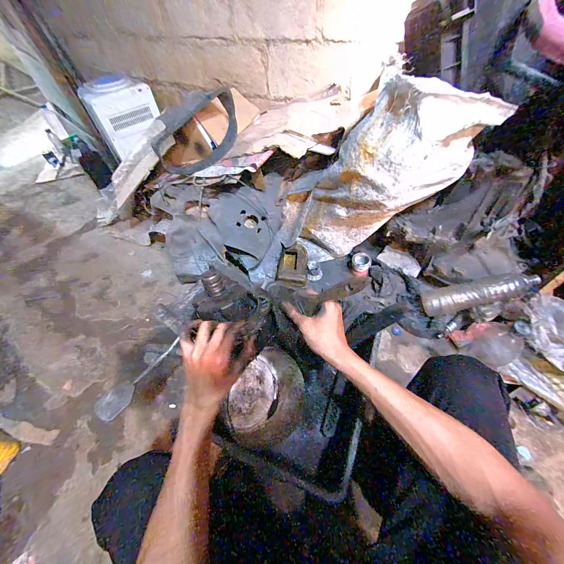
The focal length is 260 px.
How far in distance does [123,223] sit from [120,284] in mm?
365

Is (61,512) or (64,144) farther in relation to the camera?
(64,144)

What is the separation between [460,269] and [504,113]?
43.5cm

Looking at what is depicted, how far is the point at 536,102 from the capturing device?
22.23 inches

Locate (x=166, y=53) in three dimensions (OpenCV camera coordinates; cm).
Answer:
(-55.8, -110.3, 124.6)

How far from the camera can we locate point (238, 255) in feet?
3.168

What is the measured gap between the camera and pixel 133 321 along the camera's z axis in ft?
3.161

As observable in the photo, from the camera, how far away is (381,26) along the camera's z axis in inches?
32.05

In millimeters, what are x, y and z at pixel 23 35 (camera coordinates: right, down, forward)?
(-1201, -1145, 1197)

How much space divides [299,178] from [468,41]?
0.533 m

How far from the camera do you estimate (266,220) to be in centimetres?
95.0

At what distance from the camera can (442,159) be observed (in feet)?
2.186

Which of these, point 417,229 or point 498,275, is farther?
point 417,229

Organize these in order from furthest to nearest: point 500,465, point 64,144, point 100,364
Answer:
point 64,144, point 100,364, point 500,465

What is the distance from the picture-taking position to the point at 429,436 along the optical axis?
0.309m

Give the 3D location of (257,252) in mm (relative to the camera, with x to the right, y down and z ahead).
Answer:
(-90, -109, 966)

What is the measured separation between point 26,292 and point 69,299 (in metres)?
0.237

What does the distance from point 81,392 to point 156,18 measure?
5.133ft

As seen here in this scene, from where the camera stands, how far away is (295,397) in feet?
1.932

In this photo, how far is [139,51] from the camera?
1344mm

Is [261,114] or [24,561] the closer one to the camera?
[24,561]

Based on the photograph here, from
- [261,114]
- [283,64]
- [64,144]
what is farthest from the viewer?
[64,144]

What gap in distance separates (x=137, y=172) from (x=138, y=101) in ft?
1.913
